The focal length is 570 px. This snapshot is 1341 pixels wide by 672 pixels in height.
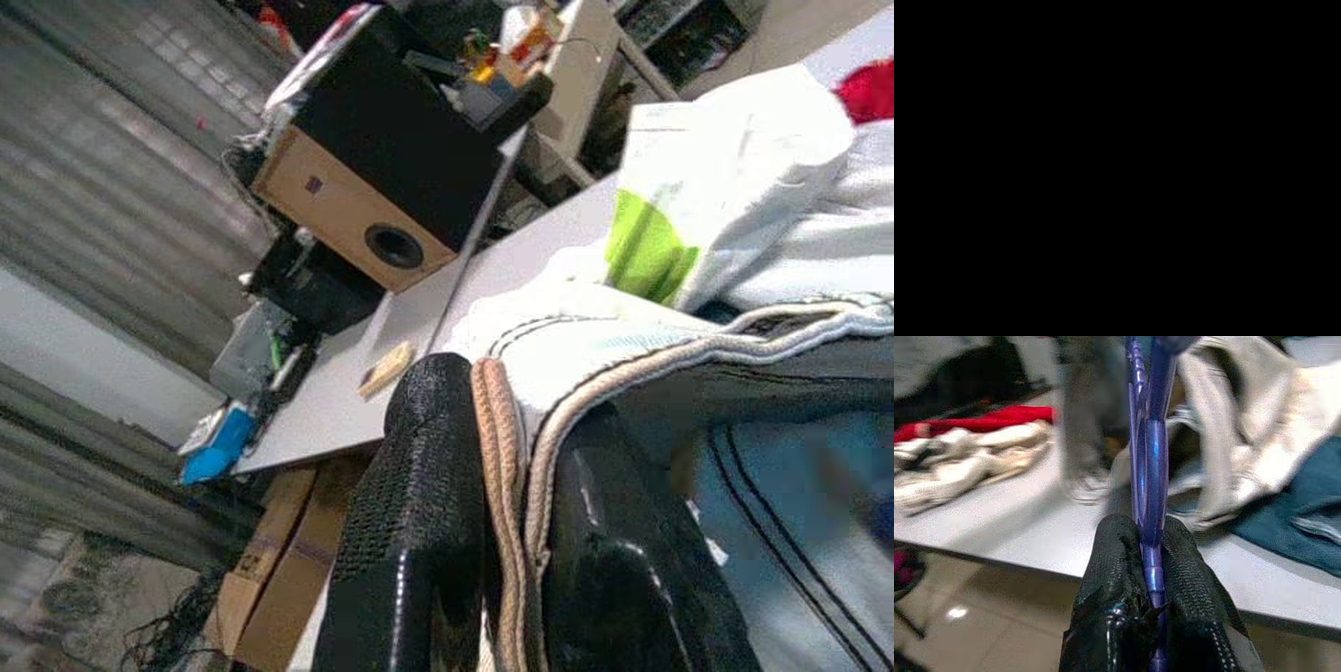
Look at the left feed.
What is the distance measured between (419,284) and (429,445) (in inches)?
35.97

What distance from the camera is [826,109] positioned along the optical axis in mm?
321

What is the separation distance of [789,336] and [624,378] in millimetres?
36

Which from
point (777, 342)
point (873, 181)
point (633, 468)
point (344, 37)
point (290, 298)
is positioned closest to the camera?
point (633, 468)

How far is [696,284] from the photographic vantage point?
1.145 feet

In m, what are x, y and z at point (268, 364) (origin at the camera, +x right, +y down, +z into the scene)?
(-0.437, 0.060, 1.356)

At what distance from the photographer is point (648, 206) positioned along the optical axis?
0.373 meters

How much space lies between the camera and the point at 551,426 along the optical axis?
67 mm

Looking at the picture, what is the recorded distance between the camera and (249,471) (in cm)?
118.8

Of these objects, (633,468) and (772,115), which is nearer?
(633,468)

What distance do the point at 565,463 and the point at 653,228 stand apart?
0.344 metres

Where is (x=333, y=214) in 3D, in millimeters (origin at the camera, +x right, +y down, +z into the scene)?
(-193, -203, 922)

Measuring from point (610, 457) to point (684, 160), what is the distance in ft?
1.134

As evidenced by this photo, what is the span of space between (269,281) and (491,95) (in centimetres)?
58.4

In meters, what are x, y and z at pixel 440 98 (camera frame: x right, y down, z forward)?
(-0.020, -0.400, 0.937)

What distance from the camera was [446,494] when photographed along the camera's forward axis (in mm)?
60

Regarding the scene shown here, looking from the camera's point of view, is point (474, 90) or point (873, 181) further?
point (474, 90)

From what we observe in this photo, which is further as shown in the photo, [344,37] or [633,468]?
[344,37]

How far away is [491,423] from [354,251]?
37.29 inches

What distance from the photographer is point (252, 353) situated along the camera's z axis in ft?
4.435

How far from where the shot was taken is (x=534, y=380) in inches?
3.02

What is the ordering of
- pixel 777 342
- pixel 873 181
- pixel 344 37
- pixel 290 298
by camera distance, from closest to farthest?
pixel 777 342 → pixel 873 181 → pixel 344 37 → pixel 290 298

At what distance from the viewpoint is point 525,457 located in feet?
0.222
